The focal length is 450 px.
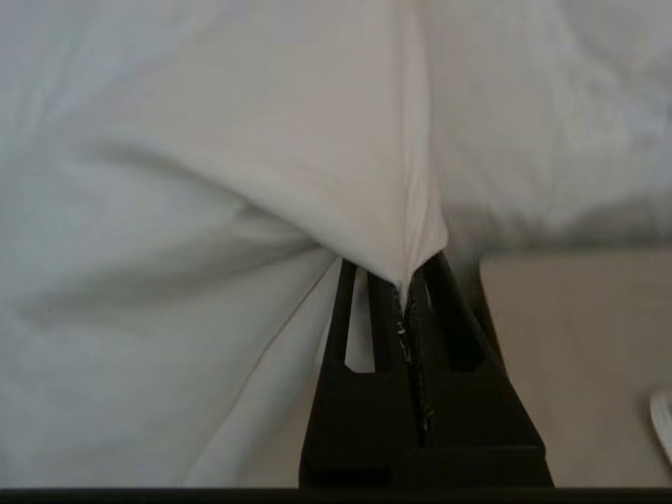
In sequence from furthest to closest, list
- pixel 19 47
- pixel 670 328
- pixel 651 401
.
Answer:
pixel 19 47 → pixel 670 328 → pixel 651 401

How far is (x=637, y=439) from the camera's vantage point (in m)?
0.391

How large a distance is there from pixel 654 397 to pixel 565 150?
27.3cm

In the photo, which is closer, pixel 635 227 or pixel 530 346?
pixel 530 346

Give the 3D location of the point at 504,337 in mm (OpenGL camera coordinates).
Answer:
(171, -87, -452)

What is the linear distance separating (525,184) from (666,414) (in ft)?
0.857

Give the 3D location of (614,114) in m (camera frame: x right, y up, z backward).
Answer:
(0.323, 0.160, -0.509)

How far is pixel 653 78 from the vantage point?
0.495m

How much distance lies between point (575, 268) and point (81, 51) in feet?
1.952

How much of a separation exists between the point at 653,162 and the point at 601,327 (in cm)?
20.3

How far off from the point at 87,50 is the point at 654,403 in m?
0.665

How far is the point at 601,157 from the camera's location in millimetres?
497

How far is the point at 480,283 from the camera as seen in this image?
19.37 inches

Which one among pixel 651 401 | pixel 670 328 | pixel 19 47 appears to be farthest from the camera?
pixel 19 47

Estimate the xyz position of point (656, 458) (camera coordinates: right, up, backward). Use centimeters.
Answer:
(28.3, -18.2, -38.2)

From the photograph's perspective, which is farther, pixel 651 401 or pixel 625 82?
pixel 625 82

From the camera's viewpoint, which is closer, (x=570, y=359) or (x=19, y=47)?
(x=570, y=359)

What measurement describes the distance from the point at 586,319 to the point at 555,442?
139 mm

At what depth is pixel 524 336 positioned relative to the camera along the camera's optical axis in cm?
45.3

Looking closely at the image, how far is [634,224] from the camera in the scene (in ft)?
1.703

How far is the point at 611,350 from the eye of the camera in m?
0.443

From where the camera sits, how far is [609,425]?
1.311ft

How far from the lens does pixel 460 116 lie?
53.1 cm
